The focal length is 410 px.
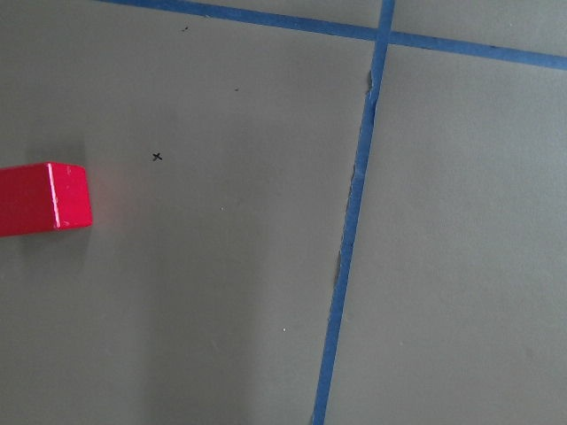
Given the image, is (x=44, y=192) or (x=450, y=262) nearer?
(x=44, y=192)

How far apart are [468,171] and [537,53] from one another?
0.108 meters

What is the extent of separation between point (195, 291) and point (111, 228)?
0.288 feet

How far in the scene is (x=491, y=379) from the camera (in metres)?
0.335

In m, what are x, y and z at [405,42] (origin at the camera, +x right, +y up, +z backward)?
(0.097, 0.135, -0.327)

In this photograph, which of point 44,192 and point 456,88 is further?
point 456,88

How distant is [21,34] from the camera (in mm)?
338

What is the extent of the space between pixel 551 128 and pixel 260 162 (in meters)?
0.234

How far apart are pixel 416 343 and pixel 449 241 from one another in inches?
3.48

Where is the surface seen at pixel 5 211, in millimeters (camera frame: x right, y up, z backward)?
(-200, 0, -293)

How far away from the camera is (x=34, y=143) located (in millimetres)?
342

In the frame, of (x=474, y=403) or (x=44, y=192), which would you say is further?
(x=474, y=403)

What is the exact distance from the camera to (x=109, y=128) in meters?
0.339

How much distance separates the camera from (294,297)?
1.109 feet

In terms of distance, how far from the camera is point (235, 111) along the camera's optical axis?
13.17 inches

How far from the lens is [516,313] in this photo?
1.090 ft

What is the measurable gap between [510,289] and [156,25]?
1.179 ft

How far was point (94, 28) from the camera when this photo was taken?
33.6 centimetres

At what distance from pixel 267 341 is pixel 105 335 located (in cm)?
13.6

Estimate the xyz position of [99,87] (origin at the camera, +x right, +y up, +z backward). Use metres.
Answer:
(-0.153, 0.102, -0.338)

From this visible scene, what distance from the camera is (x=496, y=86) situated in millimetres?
327
